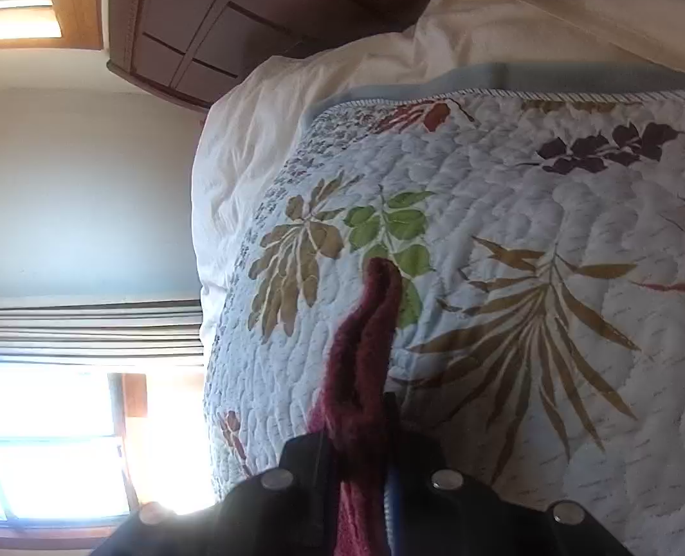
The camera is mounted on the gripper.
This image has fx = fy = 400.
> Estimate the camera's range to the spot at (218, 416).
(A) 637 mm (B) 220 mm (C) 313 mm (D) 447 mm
(C)
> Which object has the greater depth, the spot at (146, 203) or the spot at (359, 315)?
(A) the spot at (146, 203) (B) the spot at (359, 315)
(A)
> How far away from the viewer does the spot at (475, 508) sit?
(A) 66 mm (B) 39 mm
(A)
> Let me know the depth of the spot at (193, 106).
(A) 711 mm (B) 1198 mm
(B)
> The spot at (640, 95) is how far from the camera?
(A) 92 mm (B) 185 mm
(B)
